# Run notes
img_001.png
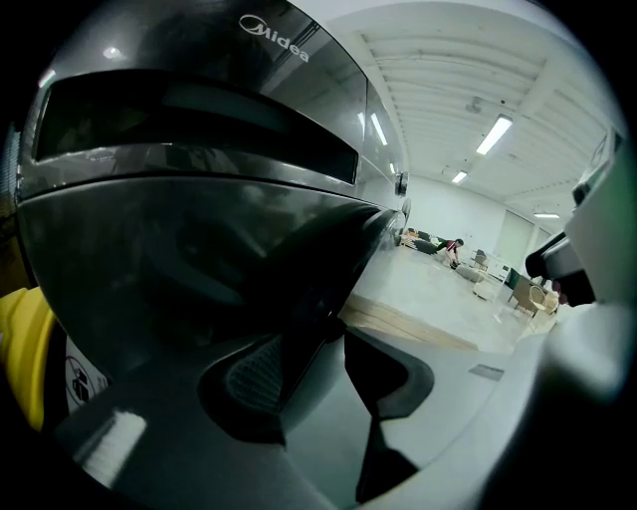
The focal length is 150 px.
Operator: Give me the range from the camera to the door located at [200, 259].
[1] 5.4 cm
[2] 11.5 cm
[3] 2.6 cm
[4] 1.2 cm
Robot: 1
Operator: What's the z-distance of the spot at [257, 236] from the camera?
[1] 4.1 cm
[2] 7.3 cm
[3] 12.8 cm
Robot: 2
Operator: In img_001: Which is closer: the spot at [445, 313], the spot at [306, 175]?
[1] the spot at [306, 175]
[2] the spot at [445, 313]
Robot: 1
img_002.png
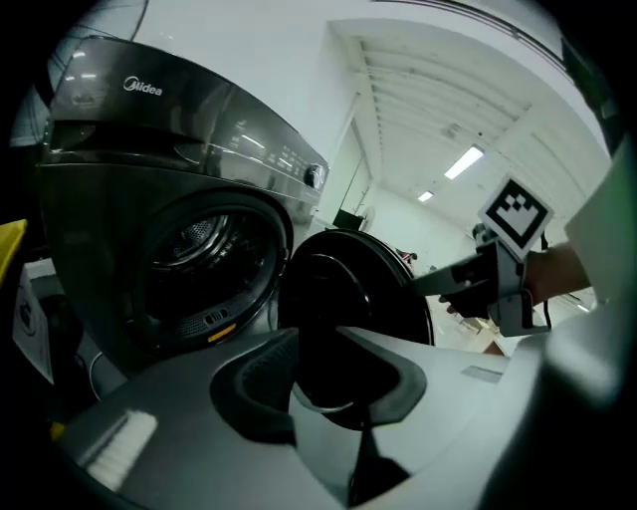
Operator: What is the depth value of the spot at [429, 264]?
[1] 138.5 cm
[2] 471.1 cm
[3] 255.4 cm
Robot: 2
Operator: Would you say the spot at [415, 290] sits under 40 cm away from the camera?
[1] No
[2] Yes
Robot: 2
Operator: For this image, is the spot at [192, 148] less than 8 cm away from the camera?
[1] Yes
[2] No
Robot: 2
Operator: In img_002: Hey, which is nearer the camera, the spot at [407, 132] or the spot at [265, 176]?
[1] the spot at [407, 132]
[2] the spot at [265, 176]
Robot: 2
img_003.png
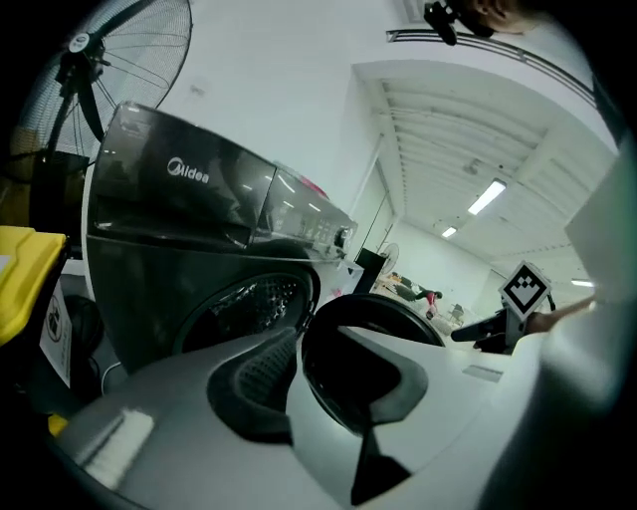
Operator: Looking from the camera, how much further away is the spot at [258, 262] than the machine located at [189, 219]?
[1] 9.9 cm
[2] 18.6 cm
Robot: 1
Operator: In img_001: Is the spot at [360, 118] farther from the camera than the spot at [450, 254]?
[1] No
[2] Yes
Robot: 1
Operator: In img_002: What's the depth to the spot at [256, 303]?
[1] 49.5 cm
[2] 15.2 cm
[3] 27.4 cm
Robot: 1
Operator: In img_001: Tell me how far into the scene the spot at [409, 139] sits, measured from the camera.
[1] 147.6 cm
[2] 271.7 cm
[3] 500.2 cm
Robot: 2
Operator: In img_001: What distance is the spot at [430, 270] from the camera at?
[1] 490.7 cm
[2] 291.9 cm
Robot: 2
